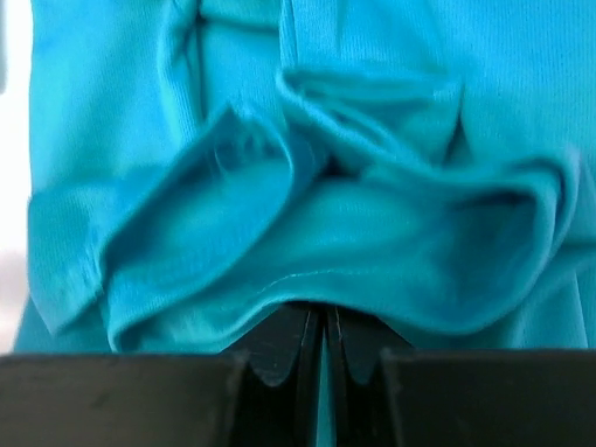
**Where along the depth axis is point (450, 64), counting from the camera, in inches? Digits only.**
5

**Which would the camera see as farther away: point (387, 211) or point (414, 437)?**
point (387, 211)

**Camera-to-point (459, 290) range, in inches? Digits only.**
5

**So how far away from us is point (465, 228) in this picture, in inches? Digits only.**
5

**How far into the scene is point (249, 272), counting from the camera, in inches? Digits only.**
6

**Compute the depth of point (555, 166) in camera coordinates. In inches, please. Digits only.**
5

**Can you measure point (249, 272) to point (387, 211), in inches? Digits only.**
2

